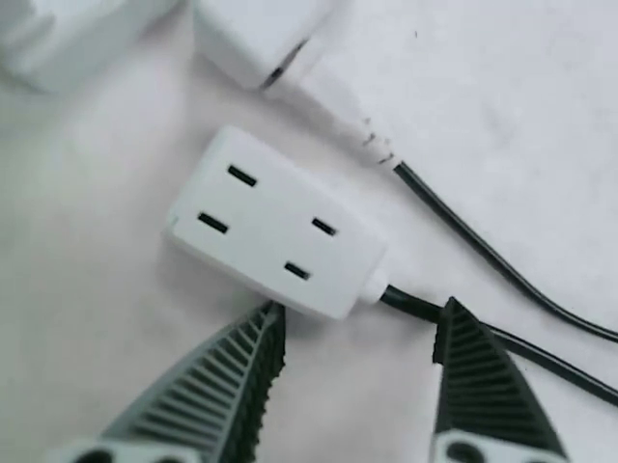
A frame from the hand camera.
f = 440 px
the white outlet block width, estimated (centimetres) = 2.9
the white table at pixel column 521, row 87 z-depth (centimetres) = 12.2
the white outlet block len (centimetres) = 5.5
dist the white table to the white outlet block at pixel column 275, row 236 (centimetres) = 8.2
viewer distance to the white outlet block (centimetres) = 9.7
